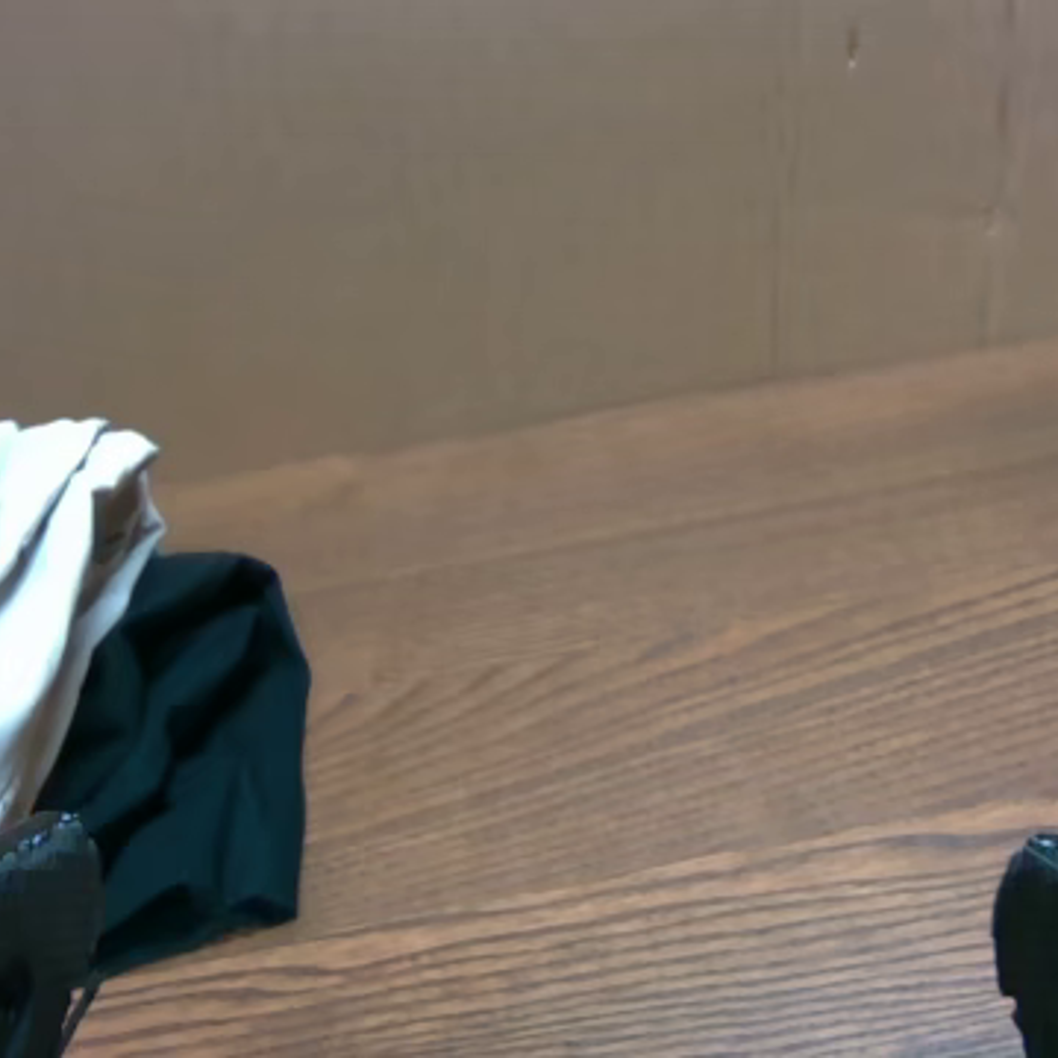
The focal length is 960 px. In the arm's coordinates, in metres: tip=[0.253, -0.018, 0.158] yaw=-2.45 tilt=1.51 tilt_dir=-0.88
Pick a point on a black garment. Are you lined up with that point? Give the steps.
Black garment: at (177, 777)
Where the gripper would land, going straight down: below the image
Error right in the image: about -0.148 m
Error up in the image: about 0.181 m
Image right, in the arm's axes = (cos(yaw), sin(yaw)) = (cos(-2.45), sin(-2.45)) = (-0.770, -0.638)
Image up, in the arm's axes = (-sin(yaw), cos(yaw)) = (0.638, -0.770)
Move = error right * image right + error up * image up = -0.148 * (-0.770, -0.638) + 0.181 * (0.638, -0.770) = (0.229, -0.045) m
Goal = tip + move = (0.253, -0.018) + (0.229, -0.045) = (0.482, -0.063) m
Distance to move = sqrt(0.229^2 + (-0.045)^2) = 0.233 m
Lined up (within 0.02 m)? 0.233 >= 0.02, so no
